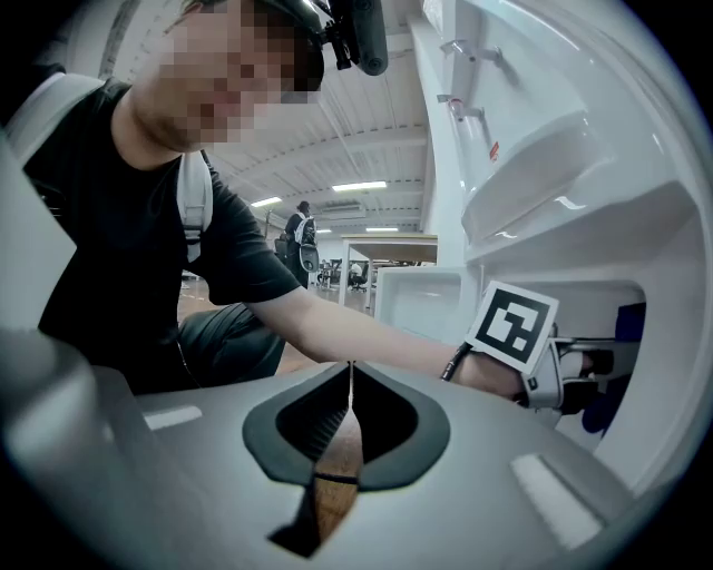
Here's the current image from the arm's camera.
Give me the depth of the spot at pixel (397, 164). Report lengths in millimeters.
3099 mm, roughly.

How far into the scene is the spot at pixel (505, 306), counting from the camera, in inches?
Roughly 4.7 in.

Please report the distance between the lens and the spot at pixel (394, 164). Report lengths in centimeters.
311.9 cm.

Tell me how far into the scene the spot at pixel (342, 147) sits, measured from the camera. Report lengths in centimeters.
Somewhere near 258.3 cm.

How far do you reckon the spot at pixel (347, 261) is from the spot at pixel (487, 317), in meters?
1.417 m or so.

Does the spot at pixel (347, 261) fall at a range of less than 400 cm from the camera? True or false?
true

